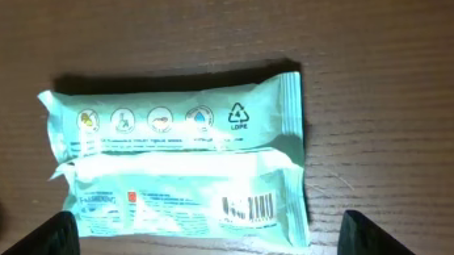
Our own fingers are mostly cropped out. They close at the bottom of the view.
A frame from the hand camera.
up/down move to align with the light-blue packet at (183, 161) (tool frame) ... 4.2 centimeters down.
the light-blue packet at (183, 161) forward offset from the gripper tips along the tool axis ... 10.0 centimeters.
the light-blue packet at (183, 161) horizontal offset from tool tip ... 1.0 centimeters to the left.
